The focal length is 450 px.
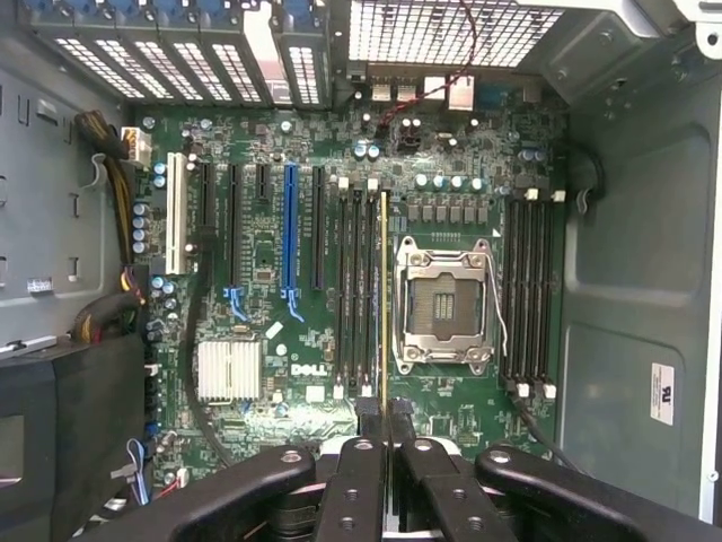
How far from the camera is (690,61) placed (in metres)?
0.209

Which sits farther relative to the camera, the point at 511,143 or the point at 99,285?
the point at 511,143

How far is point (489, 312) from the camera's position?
0.336 m

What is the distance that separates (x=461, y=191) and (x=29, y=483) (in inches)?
12.20

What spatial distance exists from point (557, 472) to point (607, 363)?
0.223 m

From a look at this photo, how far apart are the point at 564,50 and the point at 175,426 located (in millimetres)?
360

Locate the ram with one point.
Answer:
[384,306]

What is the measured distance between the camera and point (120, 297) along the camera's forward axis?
0.879 ft

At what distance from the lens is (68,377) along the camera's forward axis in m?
0.224

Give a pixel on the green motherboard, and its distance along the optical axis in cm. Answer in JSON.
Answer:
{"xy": [271, 282], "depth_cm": 33.2}

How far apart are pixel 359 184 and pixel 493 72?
11.9 centimetres

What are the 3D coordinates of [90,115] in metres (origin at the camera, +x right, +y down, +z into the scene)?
(-0.158, -0.094, 0.257)

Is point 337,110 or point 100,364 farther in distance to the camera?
point 337,110

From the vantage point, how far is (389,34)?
25.4cm

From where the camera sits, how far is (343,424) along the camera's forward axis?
337 millimetres

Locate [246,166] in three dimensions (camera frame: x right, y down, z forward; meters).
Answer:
(-0.084, -0.081, 0.329)

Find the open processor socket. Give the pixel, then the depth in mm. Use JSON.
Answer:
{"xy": [443, 308], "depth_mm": 334}

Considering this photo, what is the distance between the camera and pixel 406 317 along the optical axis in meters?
0.334

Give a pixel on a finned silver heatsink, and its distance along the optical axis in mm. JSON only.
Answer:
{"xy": [228, 370], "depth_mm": 327}

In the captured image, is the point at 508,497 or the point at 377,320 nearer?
the point at 508,497

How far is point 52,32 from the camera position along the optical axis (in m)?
0.223
